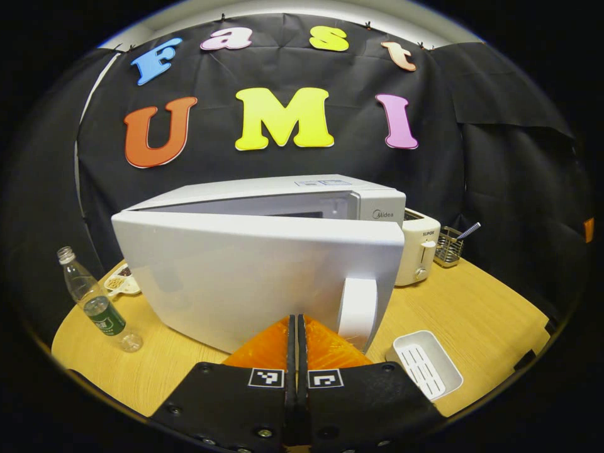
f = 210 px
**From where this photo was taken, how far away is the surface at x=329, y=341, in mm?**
~99 mm

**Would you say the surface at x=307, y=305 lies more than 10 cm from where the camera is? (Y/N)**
Y

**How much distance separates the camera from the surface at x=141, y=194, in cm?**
~51.9 cm

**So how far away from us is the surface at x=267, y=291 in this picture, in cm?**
~14.1 cm

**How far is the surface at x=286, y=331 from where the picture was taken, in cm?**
~11.4 cm

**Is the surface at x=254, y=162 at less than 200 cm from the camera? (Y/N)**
Y

